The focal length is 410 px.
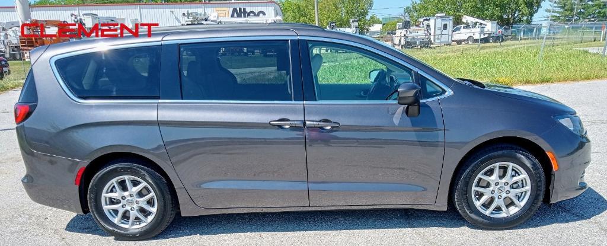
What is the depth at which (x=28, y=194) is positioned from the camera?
3.48 m

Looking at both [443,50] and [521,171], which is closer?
[521,171]

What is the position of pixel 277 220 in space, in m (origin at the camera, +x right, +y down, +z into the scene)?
(-0.23, 0.88, 3.77)

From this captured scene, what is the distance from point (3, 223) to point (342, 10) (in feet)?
169

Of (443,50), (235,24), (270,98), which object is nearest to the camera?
(270,98)

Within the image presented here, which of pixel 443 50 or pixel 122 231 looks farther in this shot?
pixel 443 50

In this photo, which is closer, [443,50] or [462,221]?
[462,221]

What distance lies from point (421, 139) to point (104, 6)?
152 feet

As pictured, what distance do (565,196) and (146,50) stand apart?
3612mm

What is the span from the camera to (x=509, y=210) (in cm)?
341

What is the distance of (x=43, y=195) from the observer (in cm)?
338

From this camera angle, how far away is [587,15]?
65.1 meters

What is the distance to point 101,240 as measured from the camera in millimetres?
3479

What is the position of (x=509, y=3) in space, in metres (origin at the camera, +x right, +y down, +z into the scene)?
(26.71, -15.53, 53.66)

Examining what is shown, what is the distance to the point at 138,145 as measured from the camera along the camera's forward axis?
3178 mm

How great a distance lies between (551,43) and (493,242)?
29.6 metres

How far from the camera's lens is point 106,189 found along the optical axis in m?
3.33

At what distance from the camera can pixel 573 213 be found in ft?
12.1

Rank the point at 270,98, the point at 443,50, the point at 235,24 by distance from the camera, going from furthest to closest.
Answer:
the point at 443,50 → the point at 235,24 → the point at 270,98

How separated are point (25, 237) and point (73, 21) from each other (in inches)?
1189

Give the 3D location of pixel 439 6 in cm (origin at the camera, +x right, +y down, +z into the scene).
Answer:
(1821, -1555, 5538)

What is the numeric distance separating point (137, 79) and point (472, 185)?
2.81m

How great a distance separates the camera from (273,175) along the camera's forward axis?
3.28 meters
